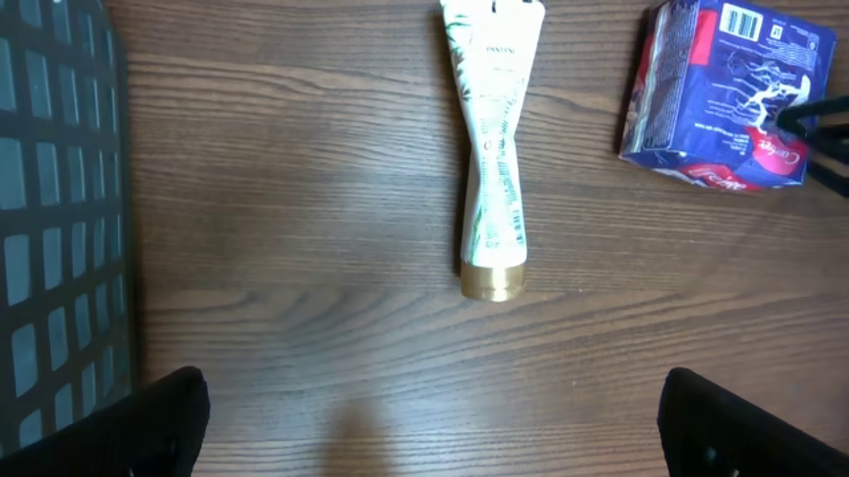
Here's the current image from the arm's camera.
How far must I translate sideways so my jaws align with the purple packet?
Around 21.1 centimetres to the right.
Along the gripper's forward direction, how far do the fingertips have left to the purple packet?
About 24.4 centimetres, forward only.
Robot, how far are your fingertips from the white Pantene tube?
Approximately 25.9 centimetres.
